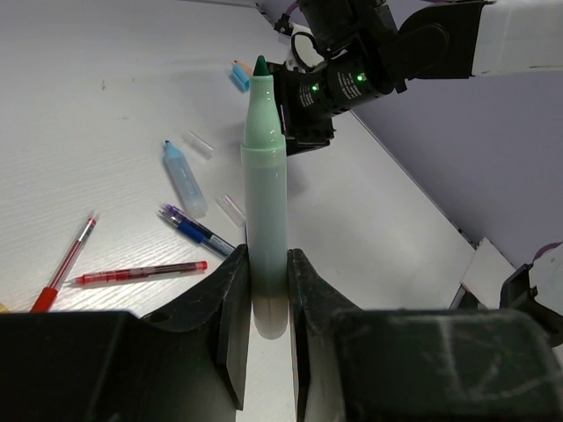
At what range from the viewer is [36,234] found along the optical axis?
0.287 metres

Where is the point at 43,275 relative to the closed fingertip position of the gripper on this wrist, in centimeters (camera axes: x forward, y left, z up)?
(12.4, 18.7, -3.2)

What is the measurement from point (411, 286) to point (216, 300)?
1.539ft

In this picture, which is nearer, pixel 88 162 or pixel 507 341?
pixel 507 341

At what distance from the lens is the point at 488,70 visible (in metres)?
0.288

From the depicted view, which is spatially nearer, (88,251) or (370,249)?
(88,251)

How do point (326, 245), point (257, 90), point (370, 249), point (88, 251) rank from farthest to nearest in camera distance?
1. point (370, 249)
2. point (326, 245)
3. point (88, 251)
4. point (257, 90)

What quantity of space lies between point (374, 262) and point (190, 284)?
10.60 inches

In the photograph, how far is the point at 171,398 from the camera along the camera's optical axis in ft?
0.133

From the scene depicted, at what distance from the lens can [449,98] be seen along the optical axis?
65.1cm

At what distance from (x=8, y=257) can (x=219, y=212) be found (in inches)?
7.77

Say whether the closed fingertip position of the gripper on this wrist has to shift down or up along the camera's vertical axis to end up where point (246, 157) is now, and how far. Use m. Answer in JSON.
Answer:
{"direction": "up", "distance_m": 0.034}

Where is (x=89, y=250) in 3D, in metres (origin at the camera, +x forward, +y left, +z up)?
(0.302, 0.173, -0.030)

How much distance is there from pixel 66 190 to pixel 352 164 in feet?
1.429

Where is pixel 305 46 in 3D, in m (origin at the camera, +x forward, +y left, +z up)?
(0.418, -0.026, 0.207)

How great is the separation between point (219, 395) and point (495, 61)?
1.088ft

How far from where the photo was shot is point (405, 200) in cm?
63.1

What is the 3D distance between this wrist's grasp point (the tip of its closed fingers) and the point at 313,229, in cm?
31.7

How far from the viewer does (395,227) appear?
0.564 metres

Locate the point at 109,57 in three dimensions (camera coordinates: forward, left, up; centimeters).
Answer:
(44.7, 22.9, 20.8)

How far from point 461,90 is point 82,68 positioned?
0.619m

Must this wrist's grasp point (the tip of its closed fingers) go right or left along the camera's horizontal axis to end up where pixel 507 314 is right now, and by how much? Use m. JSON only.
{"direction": "right", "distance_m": 0.029}

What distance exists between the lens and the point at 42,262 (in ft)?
0.913

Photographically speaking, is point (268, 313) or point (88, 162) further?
point (88, 162)

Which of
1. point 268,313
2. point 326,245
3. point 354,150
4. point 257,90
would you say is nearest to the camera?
point 257,90

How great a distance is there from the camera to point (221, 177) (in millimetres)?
431

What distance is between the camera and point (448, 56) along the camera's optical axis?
0.292 metres
